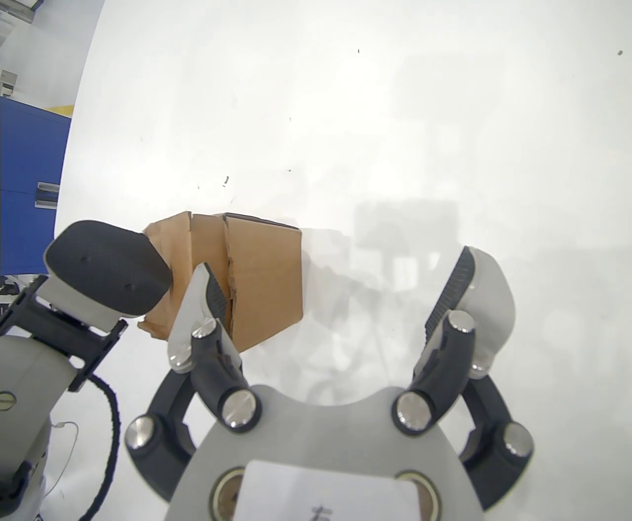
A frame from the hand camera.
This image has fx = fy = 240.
- depth of the point at (132,90)
- ~32.7 cm
- Let me know the depth of the carton near (264,276).
- ~15.8 cm
- What's the distance to the point at (177,207) from the camera position?
- ~26.6 cm
- What's the distance to the point at (272,274) from the camera position?
- ~16.6 cm
- how far away is the point at (223,18) from the camera in this shot
- ~24.8 cm
- Say the depth of the point at (547,79).
- ~13.6 cm
